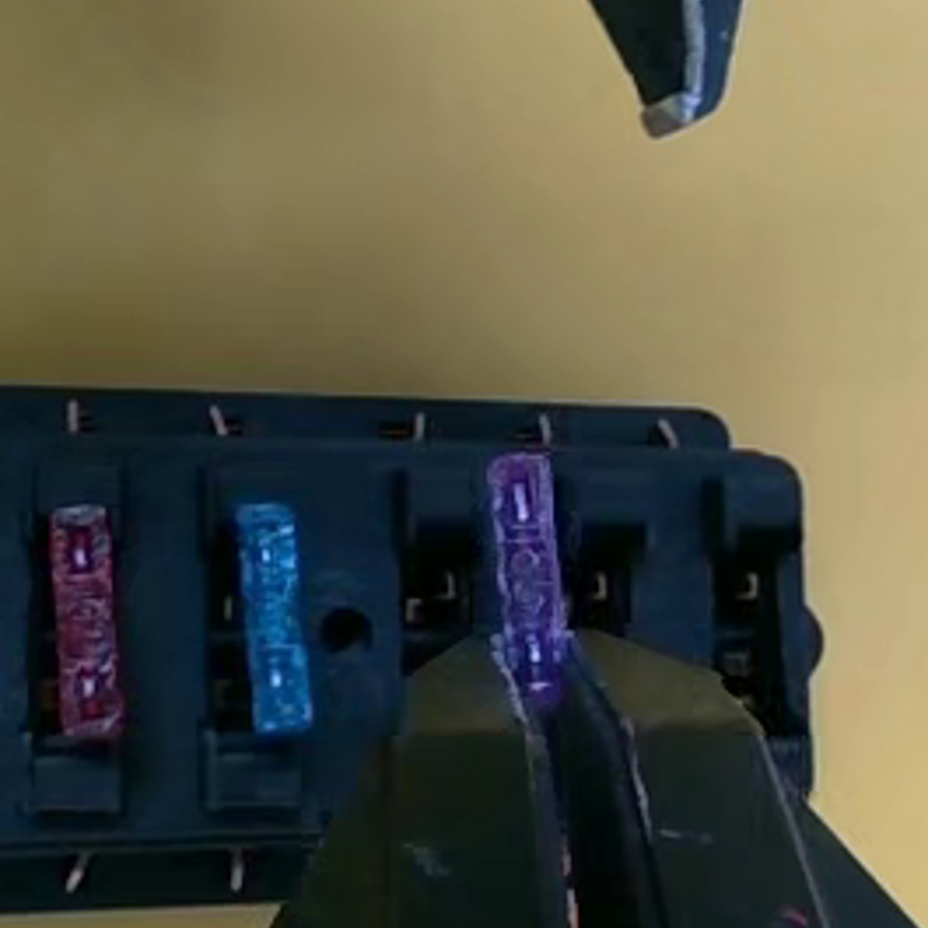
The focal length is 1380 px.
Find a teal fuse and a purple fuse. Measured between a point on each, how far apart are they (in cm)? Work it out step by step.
Teal fuse: pixel (260, 523), depth ≈ 12.0 cm
Purple fuse: pixel (534, 611), depth ≈ 11.0 cm
Difference across the image ≈ 2.4 cm
Depth difference = 12.0 - 11.0 = 1.0 cm
Total distance = √(difference across the image² + depth difference²) = √(2.4² + 1.0²) = 2.6 cm
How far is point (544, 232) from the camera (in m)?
0.155
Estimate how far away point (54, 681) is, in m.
0.119
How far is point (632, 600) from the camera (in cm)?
13.1
